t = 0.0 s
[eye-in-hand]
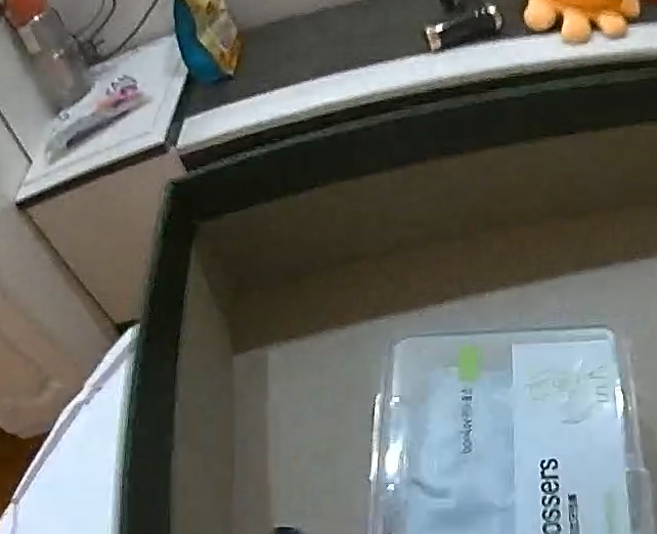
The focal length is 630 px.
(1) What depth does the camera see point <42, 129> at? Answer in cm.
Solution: 106.7
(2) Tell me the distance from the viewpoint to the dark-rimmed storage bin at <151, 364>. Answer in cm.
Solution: 14.7
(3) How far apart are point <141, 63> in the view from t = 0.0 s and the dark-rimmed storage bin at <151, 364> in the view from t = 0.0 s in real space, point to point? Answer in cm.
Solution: 107.3
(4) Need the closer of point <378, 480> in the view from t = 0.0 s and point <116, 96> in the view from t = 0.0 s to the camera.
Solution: point <378, 480> in the view from t = 0.0 s
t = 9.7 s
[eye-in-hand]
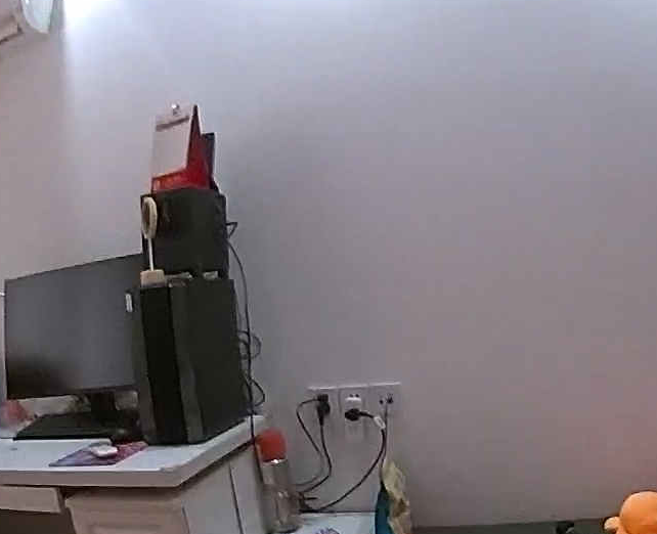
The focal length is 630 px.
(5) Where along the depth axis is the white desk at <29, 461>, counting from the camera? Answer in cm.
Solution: 135.0
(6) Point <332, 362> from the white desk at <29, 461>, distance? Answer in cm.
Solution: 82.6
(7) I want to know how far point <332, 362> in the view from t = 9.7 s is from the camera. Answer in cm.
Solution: 164.4
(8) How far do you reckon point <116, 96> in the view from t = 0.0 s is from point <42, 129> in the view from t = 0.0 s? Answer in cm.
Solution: 17.1
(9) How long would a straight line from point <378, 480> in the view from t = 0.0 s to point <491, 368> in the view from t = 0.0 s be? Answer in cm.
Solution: 3.5
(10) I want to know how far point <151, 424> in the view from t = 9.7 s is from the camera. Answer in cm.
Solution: 139.4
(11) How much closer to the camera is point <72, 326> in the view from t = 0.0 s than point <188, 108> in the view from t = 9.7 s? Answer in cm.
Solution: 46.5
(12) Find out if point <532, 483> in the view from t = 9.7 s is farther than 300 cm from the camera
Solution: no
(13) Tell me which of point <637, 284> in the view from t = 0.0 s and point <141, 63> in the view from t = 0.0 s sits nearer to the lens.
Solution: point <637, 284> in the view from t = 0.0 s
